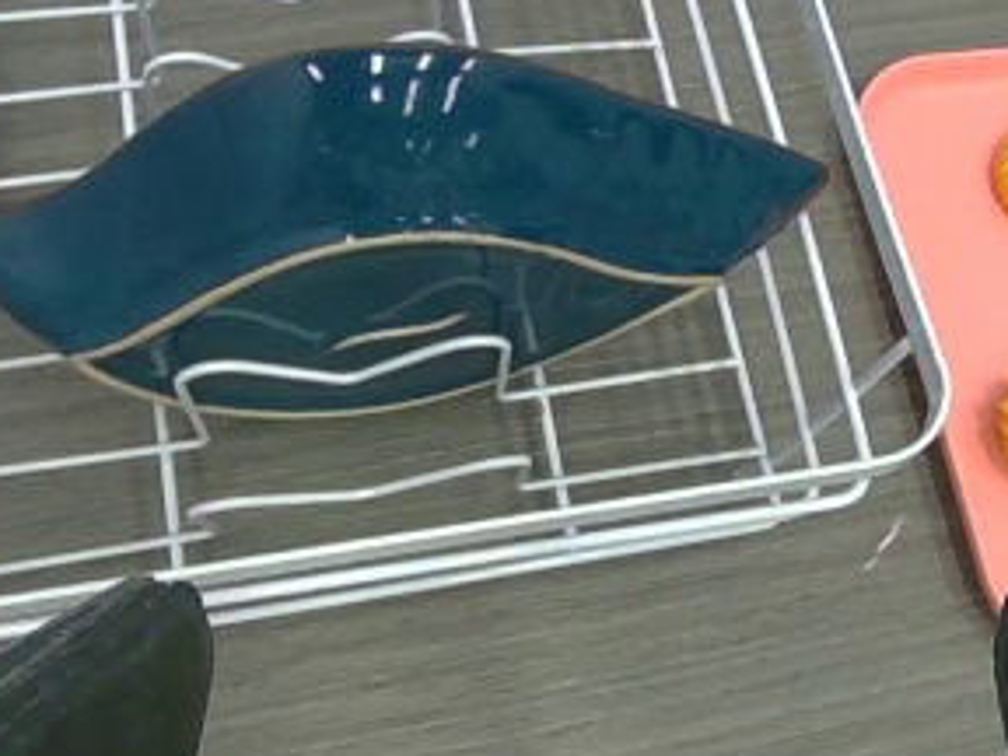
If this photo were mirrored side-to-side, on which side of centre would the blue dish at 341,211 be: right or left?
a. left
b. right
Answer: b
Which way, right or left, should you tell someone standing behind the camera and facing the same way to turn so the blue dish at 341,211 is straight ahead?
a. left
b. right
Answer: a
